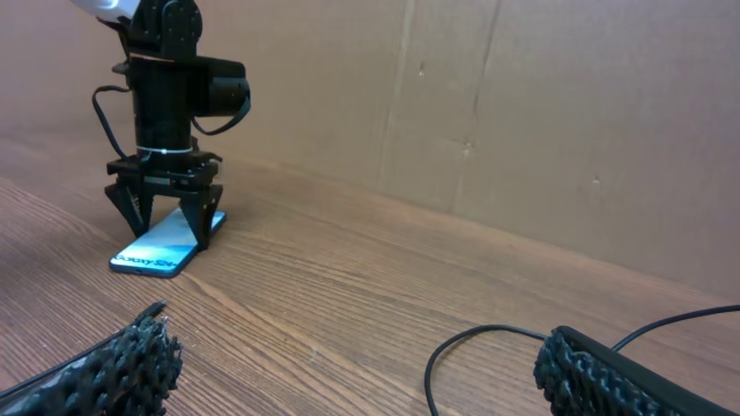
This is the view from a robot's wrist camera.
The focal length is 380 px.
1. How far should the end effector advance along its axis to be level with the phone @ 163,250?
~304 mm
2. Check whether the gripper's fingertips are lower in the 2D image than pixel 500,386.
No
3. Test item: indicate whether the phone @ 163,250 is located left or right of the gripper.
Left
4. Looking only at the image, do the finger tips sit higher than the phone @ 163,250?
No
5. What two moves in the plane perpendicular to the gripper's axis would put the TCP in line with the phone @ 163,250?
Left: 241 mm, then down: 158 mm
